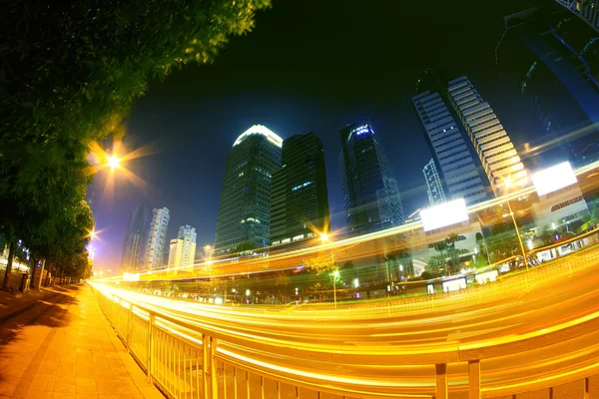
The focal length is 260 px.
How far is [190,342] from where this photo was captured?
369cm

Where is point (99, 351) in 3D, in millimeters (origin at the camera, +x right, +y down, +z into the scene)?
(-5482, 4169, 7062)

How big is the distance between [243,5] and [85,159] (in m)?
7.28

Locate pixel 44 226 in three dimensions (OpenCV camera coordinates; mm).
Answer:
(-9760, 1050, 9867)

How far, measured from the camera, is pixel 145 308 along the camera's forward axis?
611 centimetres

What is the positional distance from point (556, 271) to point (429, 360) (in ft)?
107

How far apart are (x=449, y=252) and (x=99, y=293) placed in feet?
238

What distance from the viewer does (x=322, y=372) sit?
2.30m

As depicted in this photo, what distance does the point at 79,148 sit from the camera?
5.19 m

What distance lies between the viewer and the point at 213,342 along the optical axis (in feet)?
10.6

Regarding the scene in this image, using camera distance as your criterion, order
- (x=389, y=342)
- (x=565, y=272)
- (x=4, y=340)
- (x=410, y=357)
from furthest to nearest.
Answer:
1. (x=565, y=272)
2. (x=389, y=342)
3. (x=4, y=340)
4. (x=410, y=357)

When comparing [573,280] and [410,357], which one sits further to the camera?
[573,280]

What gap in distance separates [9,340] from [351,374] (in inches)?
384

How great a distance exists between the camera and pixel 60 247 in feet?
69.2

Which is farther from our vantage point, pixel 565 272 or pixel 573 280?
pixel 565 272

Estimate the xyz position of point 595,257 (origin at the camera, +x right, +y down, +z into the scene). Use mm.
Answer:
(28552, 5633, 24875)

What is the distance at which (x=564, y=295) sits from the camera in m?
13.6

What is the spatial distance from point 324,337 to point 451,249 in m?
63.9

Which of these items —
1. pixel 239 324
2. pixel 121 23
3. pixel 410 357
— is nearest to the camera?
pixel 410 357

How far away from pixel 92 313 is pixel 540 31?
374 feet

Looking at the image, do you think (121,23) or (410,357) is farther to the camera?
(121,23)

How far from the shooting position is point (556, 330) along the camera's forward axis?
2039mm

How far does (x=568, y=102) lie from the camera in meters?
67.1
